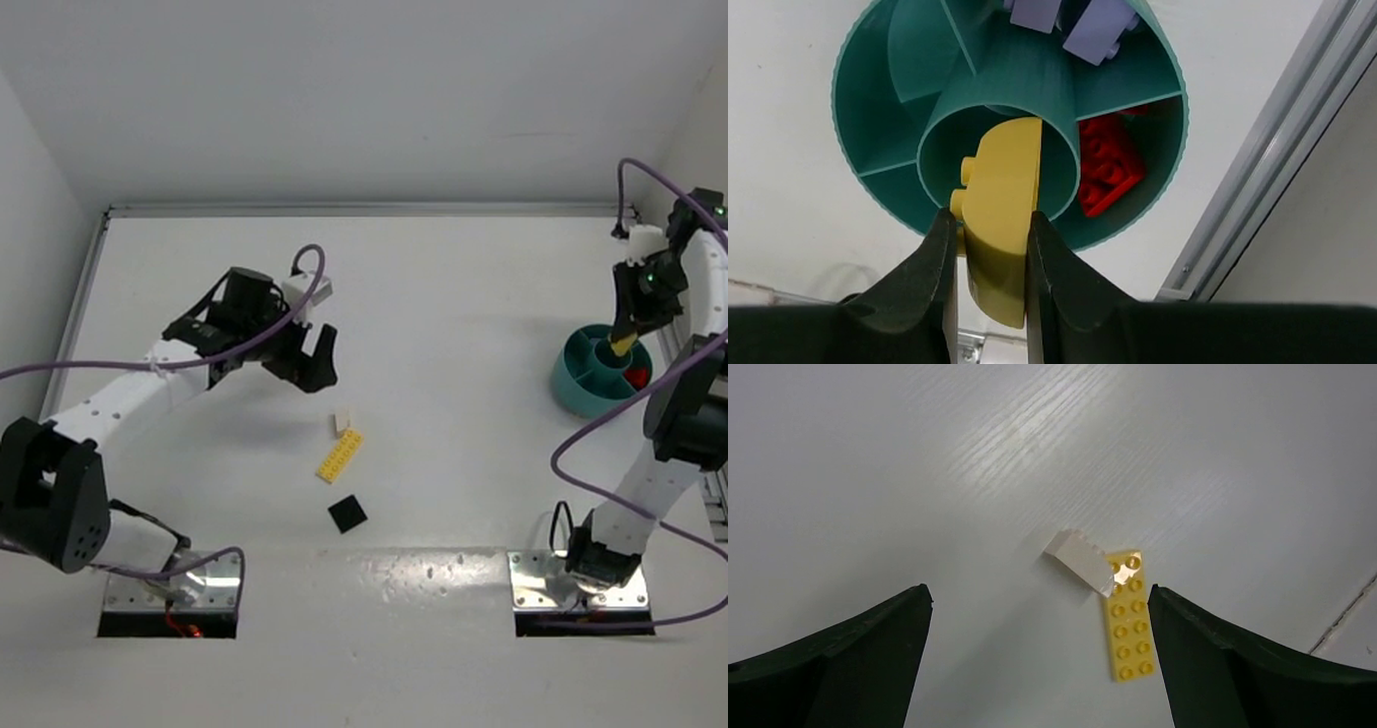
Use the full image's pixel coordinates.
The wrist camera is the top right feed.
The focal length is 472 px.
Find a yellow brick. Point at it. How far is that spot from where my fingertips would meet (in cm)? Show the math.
Where the fingertips would meet: at (994, 217), depth ≈ 14.9 cm
Yellow brick: at (1005, 179), depth ≈ 14.0 cm
Forward = object depth − fingertip depth = 14.0 − 14.9 = -0.9 cm
Right of the fingertips ≈ 0.3 cm
Down from the fingertips ≈ -1.2 cm
Straight-line distance = √(forward² + right² + down²) = √((-0.9)² + 0.3² + (-1.2)²) = 1.5 cm
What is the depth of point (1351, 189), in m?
0.294
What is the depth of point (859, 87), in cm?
21.9
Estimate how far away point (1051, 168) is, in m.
0.202
